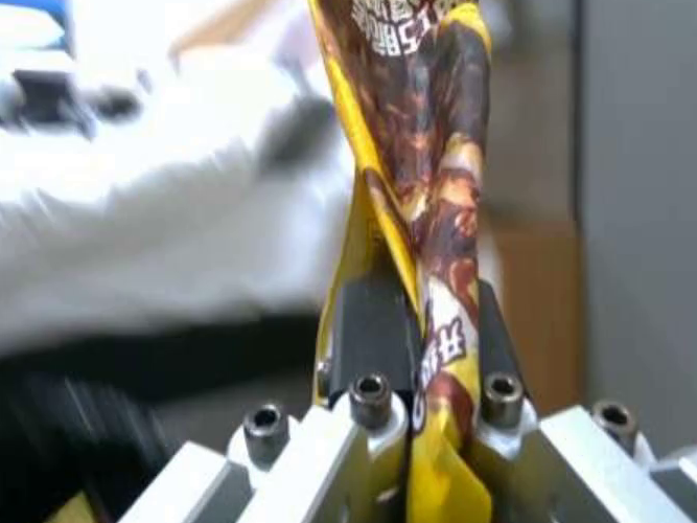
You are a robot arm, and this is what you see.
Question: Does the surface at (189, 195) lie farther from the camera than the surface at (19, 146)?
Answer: yes

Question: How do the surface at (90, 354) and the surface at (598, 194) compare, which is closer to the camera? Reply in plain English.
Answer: That's the surface at (90, 354).

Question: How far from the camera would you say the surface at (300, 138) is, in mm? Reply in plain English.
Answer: The depth is 1191 mm.

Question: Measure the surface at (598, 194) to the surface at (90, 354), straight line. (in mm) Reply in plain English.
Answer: Approximately 973 mm.

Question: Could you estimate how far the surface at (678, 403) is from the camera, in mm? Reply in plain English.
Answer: It's roughly 934 mm from the lens.

